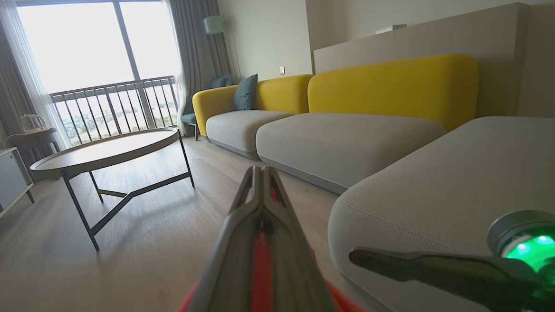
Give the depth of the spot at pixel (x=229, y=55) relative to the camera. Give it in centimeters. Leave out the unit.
342.6

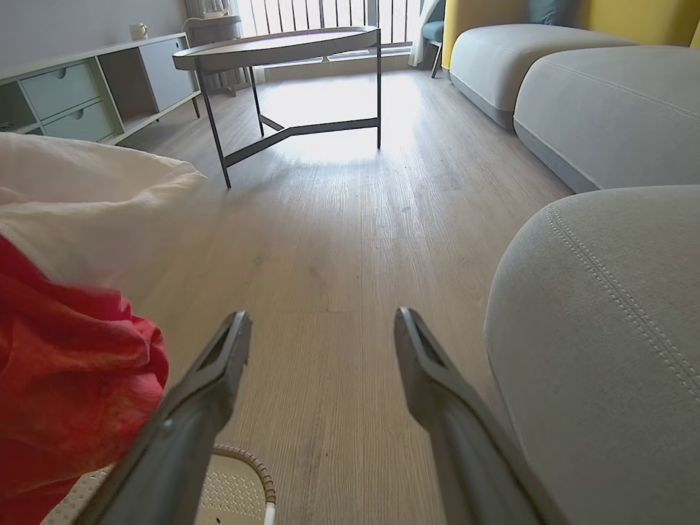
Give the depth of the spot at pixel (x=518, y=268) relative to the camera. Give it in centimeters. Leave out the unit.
44.5

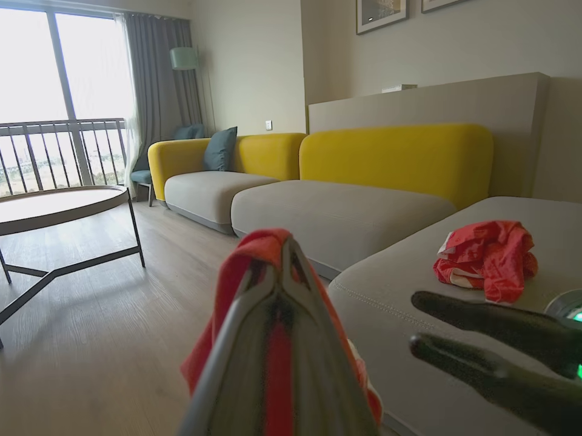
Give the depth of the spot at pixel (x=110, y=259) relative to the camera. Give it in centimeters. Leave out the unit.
145.5

